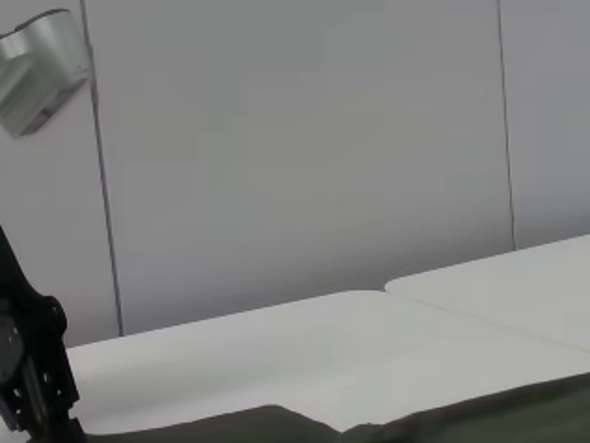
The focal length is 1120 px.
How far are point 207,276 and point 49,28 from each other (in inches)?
14.80

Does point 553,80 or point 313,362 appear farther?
point 553,80

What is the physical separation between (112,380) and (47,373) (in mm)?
167

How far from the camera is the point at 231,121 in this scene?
93.4 centimetres

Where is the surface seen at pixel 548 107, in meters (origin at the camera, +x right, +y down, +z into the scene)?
(0.236, -0.108, 1.075)

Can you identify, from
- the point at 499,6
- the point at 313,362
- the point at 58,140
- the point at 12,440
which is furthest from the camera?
the point at 499,6

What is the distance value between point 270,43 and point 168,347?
28.2cm

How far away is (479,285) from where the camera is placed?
92.0 cm

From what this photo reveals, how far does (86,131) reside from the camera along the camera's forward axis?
34.67 inches

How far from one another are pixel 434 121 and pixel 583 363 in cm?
36.2

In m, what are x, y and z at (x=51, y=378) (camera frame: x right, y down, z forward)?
(-0.127, 0.082, 0.584)

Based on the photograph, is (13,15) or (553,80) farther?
(553,80)

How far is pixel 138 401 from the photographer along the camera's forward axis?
69.9cm

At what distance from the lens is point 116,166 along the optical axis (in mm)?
894

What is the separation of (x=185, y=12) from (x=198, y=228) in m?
0.178

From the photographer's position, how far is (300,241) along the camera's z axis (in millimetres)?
977

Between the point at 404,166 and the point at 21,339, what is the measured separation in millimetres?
521

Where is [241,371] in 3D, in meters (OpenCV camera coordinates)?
(-0.036, 0.098, 0.744)

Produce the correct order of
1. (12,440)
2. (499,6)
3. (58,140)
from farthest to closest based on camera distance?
(499,6) → (58,140) → (12,440)

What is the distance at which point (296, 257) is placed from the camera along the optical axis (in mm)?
978

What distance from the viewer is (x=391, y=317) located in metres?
0.846

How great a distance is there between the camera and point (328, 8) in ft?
3.152

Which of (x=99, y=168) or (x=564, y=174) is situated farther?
(x=564, y=174)
